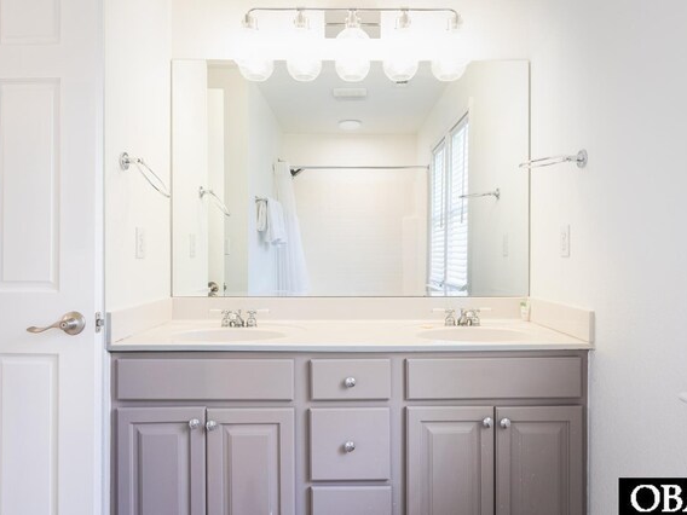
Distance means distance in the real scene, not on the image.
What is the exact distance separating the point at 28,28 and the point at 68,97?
0.80ft

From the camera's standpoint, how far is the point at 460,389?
1.45 m

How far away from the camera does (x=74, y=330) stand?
136 cm

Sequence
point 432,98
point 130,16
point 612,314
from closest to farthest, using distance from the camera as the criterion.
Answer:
point 612,314 < point 130,16 < point 432,98

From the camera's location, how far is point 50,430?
138 cm

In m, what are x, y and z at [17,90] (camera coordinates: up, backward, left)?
(0.51, -1.38, 0.99)

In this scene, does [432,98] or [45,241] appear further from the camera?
[432,98]

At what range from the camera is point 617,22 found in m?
1.31

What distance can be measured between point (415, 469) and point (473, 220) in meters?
1.07

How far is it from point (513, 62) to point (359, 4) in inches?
29.3

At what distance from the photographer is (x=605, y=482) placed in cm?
138

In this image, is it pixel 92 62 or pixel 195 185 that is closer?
pixel 92 62

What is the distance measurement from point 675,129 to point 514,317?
106cm

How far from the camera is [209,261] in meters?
2.03

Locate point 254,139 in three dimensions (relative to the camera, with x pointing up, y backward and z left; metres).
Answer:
(0.53, -2.01, 0.40)

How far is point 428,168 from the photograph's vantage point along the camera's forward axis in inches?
77.4

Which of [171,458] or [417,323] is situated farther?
[417,323]

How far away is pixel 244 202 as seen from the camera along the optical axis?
2.01 meters

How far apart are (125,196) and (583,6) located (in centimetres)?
172

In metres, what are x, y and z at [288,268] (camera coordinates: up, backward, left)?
(-0.05, -2.00, 0.25)

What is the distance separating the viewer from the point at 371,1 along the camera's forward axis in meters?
2.01

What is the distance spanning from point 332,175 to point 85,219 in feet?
3.28

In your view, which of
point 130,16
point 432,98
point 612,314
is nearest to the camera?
point 612,314
